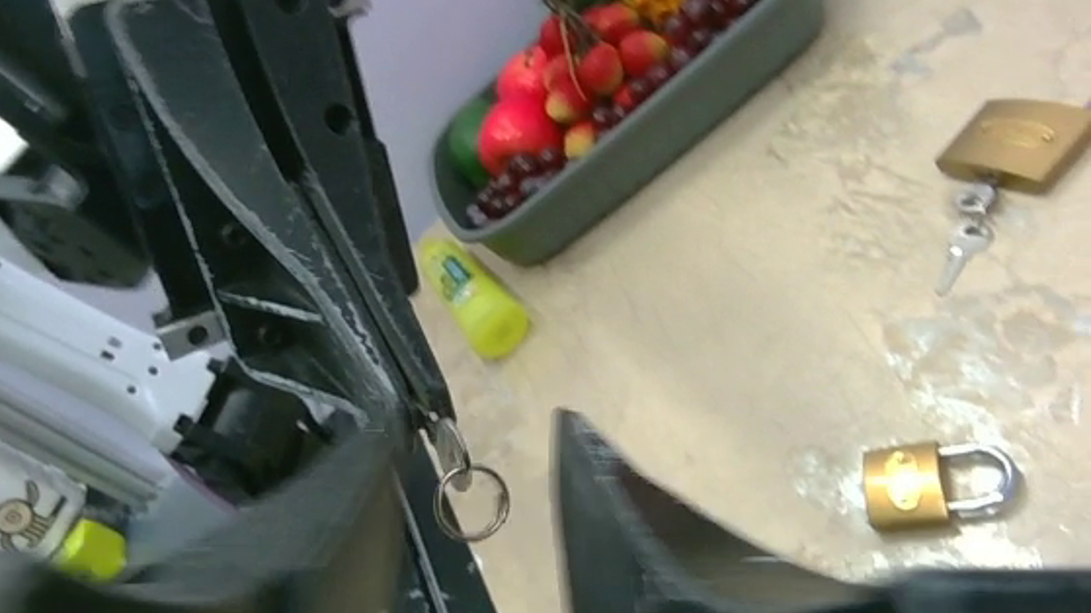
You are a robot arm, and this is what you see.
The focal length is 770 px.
In a mirrored copy of this image, which would be further right, the yellow-green bottle at (494, 321) or the padlock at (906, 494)? -> The yellow-green bottle.
From the camera's view, does putting your hand on the left side of the yellow-green bottle at (494, 321) and pushing move the yellow-green bottle at (494, 321) toward the padlock? -> Yes.
If an object sitting exactly at the photo's centre swapped places with the key at (970, 237), which way would that object move, left or right? -> Right.
If the padlock and the yellow-green bottle at (494, 321) were towed in a line straight toward the camera, would the yellow-green bottle at (494, 321) be in front? -> No.
